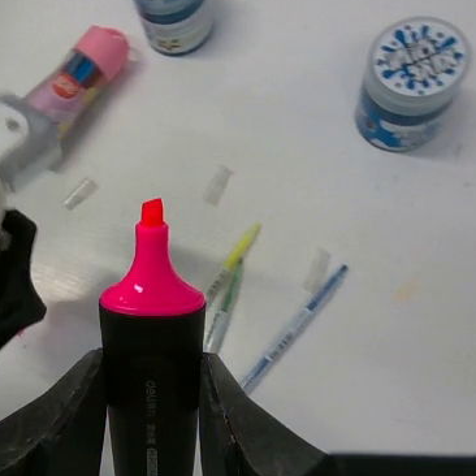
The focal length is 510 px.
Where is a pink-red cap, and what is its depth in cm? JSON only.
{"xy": [104, 46], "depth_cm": 43.5}
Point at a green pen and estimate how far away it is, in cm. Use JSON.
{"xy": [220, 323], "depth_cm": 39.7}
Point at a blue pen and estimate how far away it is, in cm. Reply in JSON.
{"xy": [298, 323], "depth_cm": 38.0}
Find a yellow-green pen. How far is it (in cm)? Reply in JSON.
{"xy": [241, 250], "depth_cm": 40.5}
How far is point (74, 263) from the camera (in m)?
0.437
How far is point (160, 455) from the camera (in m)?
0.148
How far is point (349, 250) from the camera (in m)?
0.388
